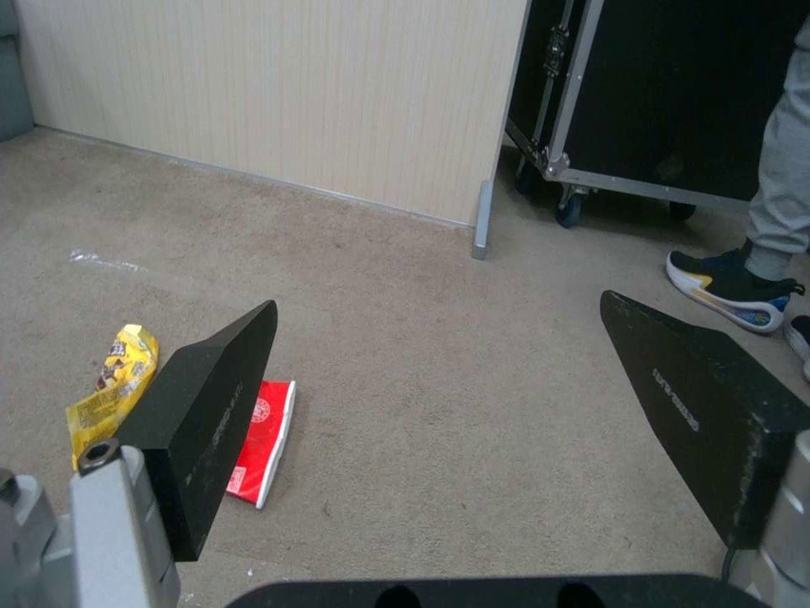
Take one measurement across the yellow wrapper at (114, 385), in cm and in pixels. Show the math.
Actual size ~ 18.8 cm
Opposite edges: (71, 449), (150, 333)
Size in pixels = sqrt((150 - 71)**2 + (449 - 333)**2) = 140 px
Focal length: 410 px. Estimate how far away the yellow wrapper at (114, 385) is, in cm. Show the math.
Depth = focal length * actual size / size in pixels = 410 * 18.8 / 140 = 55.1 cm
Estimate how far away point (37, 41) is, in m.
1.005
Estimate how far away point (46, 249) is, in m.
0.777
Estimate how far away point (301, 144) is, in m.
1.077
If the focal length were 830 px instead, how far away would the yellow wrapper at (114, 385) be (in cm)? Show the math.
Depth = focal length * actual size / size in pixels = 830 * 18.8 / 140 = 111.5 cm
